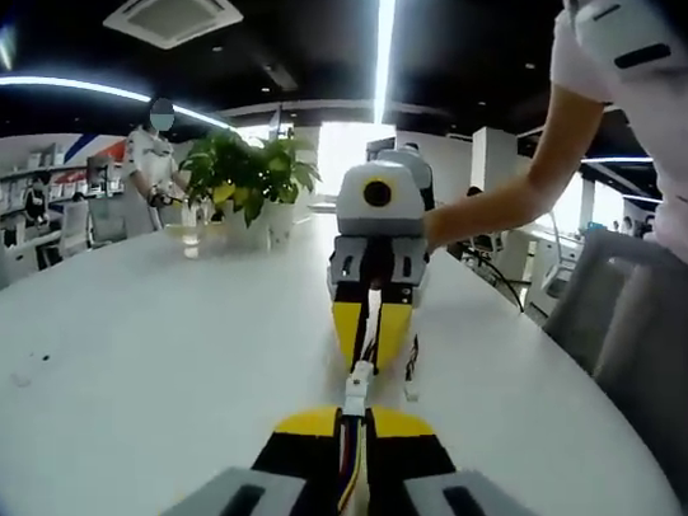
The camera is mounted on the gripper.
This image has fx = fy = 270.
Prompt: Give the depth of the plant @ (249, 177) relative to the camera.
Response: Approximately 58.3 cm

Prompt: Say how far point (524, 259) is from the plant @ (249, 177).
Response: Approximately 403.8 cm

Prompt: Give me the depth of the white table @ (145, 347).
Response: Approximately 20.7 cm

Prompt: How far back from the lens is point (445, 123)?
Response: Approximately 478.2 cm

